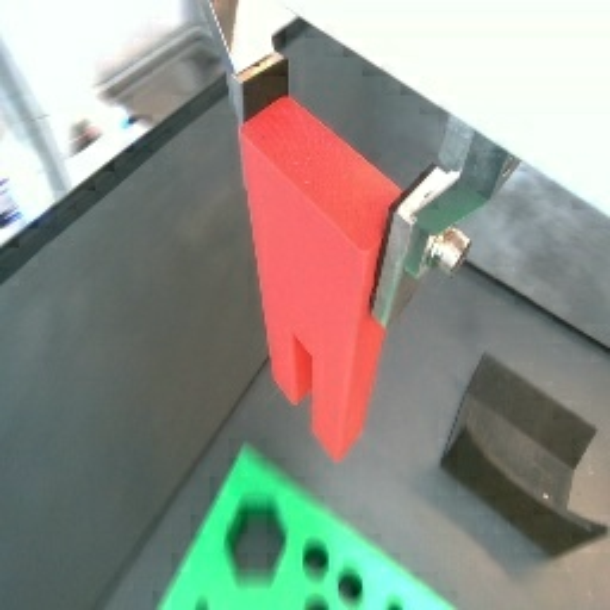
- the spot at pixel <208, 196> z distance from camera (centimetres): 40.1
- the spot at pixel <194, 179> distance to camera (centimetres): 39.0
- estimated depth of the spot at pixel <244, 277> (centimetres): 42.7
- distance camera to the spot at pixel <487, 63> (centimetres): 6.4
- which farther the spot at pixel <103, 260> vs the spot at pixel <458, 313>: spot at pixel <458, 313>
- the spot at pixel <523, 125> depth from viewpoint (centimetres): 6.4
